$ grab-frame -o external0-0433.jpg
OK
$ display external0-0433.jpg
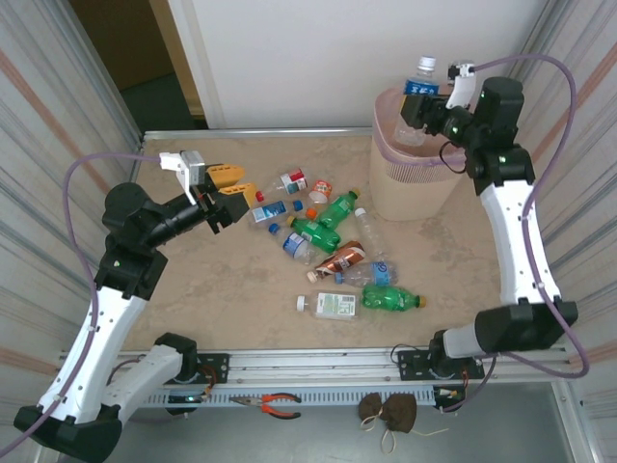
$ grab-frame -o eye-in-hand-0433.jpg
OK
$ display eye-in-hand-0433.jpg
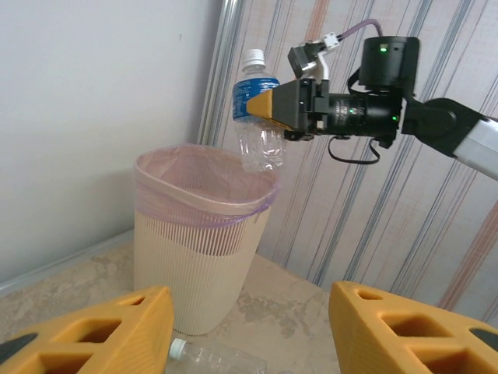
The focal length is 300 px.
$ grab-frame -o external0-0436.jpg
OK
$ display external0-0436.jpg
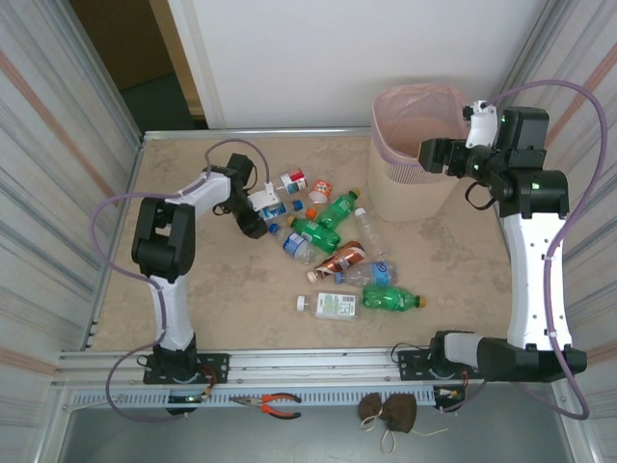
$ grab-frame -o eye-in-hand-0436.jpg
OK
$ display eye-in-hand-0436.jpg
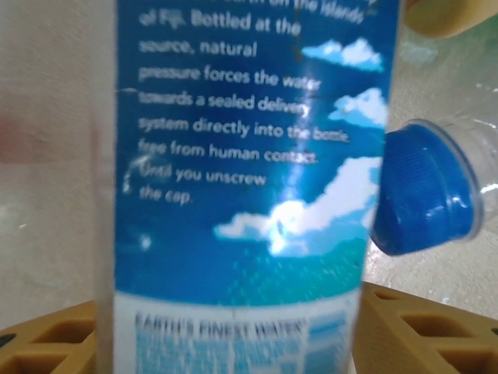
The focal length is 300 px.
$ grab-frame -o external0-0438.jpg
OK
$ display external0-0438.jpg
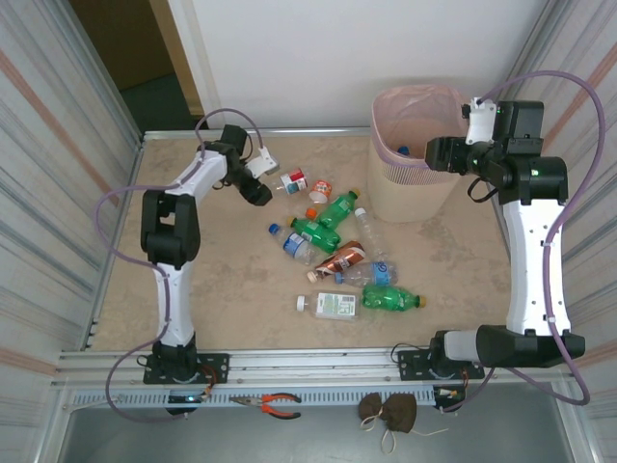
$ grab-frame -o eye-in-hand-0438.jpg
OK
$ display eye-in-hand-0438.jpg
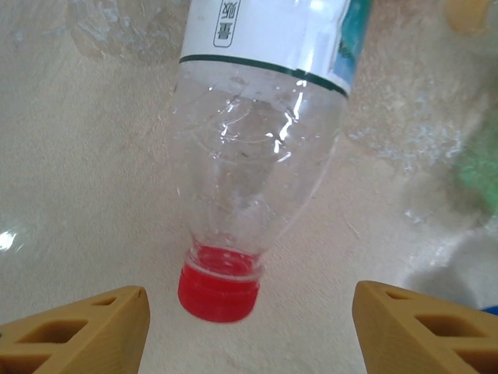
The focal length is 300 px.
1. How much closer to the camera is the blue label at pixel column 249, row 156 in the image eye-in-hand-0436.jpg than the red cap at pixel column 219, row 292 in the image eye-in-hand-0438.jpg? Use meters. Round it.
0.07
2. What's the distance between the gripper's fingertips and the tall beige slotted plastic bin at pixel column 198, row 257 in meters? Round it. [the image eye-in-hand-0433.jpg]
0.42
